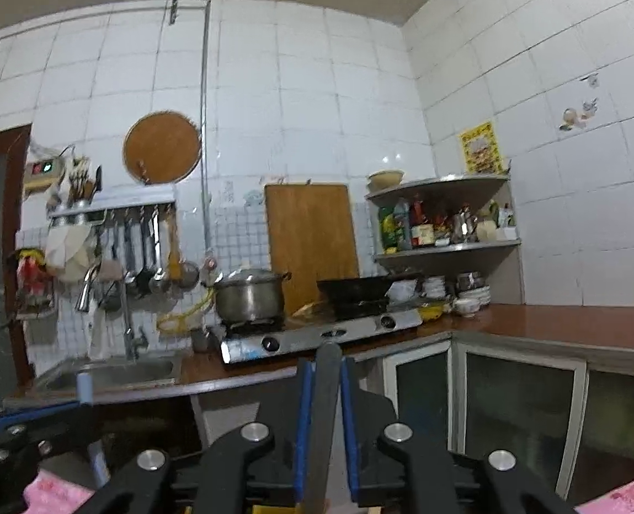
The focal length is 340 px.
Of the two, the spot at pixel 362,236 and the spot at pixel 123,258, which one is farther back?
spot at pixel 362,236

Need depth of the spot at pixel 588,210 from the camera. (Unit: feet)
3.5

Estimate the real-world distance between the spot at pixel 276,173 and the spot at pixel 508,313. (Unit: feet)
4.1

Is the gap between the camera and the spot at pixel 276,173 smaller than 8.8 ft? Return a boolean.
True

